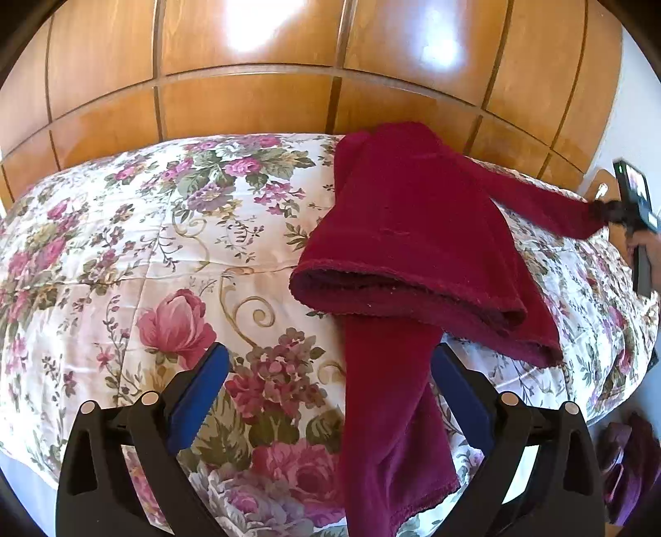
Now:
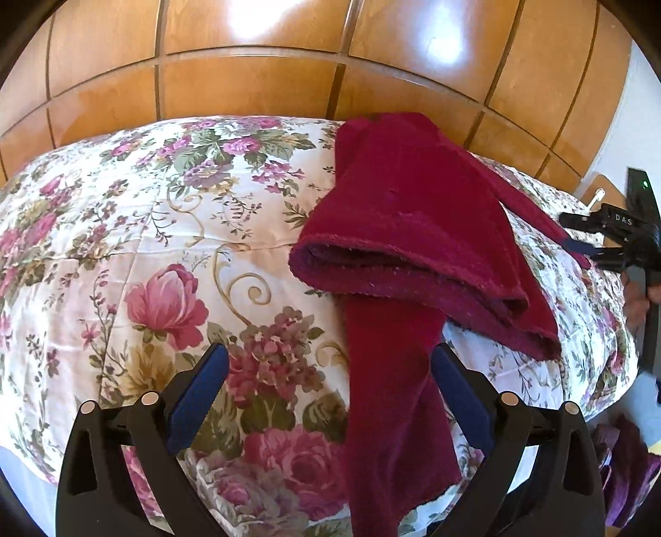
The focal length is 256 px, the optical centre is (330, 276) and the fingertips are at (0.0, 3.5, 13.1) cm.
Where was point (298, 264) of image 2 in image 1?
[298, 288]
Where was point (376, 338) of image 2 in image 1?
[374, 356]
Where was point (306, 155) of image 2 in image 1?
[306, 174]
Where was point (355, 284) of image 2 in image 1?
[353, 306]
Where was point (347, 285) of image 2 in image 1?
[345, 306]
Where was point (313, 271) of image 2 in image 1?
[313, 294]
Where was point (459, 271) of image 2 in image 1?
[454, 287]
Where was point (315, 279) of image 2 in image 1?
[315, 302]
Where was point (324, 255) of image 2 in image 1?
[323, 278]
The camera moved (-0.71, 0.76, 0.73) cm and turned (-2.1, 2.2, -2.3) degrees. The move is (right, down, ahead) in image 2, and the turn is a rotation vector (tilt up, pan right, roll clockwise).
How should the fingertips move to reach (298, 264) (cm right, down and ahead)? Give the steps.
Same point in image 1: (298, 288)
Lens distortion: small
With the camera's turn undone = (298, 288) rotated by (2.1, -2.2, 2.3) degrees = (288, 277)
Parallax in y = 277 - 264 = 13 px
Pixels from centre = 277 - 276 = 1 px
Depth = (focal length * move down - pixels from centre * move ahead) / parallax = (256 * 0.76 - 1 * 0.73) / 13 = (194.56 - 0.73) / 13 = 193.83 / 13 = 14.9 cm
Right of the camera = (x - centre x) * depth / focal length = (298 - 330) * 14.9 / 256 = -1.9 cm
Down from the camera = (y - centre y) * depth / focal length = (264 - 276) * 14.9 / 256 = -0.7 cm
Offset = (right, down, depth) - fingertips = (-1.9, -0.7, 14.9) - (0.0, 3.5, 13.1) = (-1.9, -4.2, 1.8) cm
Between the fingers? no
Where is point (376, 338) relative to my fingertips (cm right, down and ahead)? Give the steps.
Same point in image 1: (374, 356)
Lens distortion: small
With the camera's turn undone = (374, 356) rotated by (2.1, -2.2, 2.3) degrees = (361, 347)
Parallax in x = 361 - 376 = -15 px
Pixels from centre = 361 - 330 = 31 px
Depth = (focal length * move right - pixels from centre * move ahead) / parallax = (256 * (-0.71) - 31 * 0.73) / (-15) = (-181.76 - 22.63) / (-15) = -204.39 / (-15) = 13.6 cm
Right of the camera = (x - centre x) * depth / focal length = (376 - 330) * 13.6 / 256 = 2.4 cm
Down from the camera = (y - centre y) * depth / focal length = (338 - 276) * 13.6 / 256 = 3.3 cm
Offset = (right, down, depth) - fingertips = (2.4, 3.3, 13.6) - (0.0, 3.5, 13.1) = (2.4, -0.2, 0.5) cm
Between the fingers? maybe
